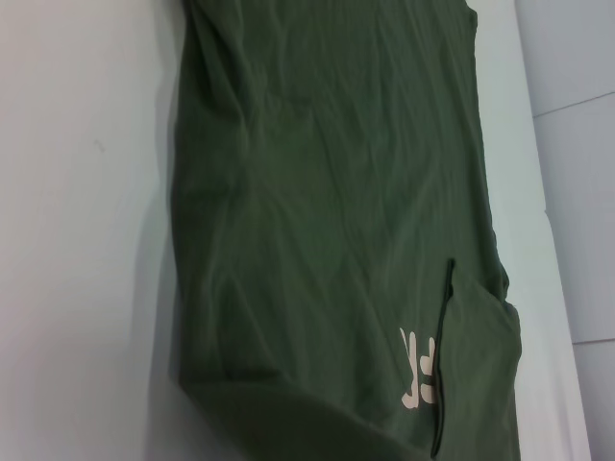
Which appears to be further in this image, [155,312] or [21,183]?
[155,312]

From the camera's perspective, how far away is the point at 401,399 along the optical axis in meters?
0.357

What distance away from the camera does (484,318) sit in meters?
0.495

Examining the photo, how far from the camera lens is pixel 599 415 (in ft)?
2.763

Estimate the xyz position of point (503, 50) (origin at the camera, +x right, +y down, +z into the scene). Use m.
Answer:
(0.301, -0.275, 0.881)

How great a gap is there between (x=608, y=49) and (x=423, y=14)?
21.06 inches

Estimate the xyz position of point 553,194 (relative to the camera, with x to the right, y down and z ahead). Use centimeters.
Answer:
(40.3, -6.4, 94.7)

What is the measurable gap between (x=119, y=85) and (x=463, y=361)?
33.1 centimetres

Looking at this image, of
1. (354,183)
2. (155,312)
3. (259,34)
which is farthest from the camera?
(354,183)

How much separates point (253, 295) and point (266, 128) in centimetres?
9.3

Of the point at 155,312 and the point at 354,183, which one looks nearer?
the point at 155,312

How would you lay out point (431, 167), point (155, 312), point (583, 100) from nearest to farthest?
point (155, 312)
point (431, 167)
point (583, 100)

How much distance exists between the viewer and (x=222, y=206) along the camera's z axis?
0.237m

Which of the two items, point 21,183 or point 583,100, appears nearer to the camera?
point 21,183

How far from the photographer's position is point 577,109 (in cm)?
95.7

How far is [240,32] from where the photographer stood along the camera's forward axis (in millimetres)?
257

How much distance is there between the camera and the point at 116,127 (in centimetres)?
22.2

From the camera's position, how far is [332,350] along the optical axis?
0.304 meters

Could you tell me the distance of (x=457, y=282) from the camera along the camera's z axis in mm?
484

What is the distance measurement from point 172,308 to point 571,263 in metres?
0.826

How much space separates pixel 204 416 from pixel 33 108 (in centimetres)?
12.7

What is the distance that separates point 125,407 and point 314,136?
0.638 feet

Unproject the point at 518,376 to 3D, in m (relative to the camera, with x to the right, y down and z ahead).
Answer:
(0.217, 0.143, 0.589)
